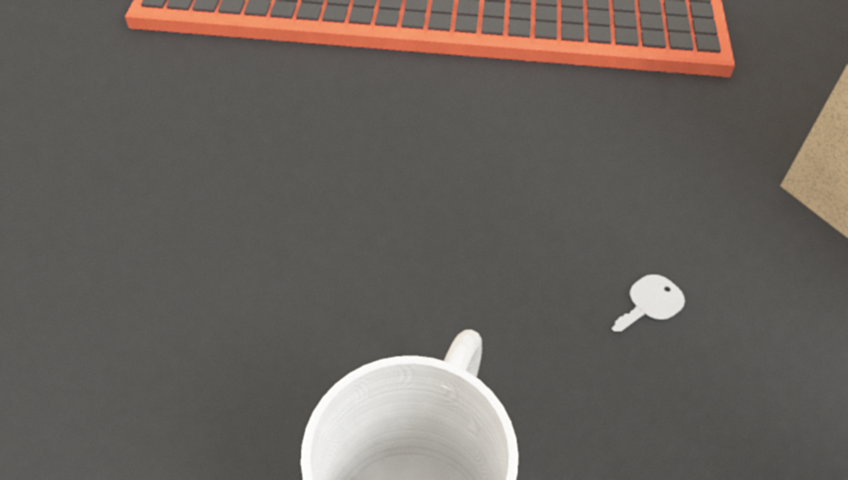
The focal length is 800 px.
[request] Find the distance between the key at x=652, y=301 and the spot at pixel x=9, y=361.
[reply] approx 13.6 inches
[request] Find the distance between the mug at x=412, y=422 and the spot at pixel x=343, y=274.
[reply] approx 4.8 inches
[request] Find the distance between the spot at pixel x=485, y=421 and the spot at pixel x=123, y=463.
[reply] approx 7.2 inches
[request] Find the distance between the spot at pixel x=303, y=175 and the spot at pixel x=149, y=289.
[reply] approx 4.6 inches
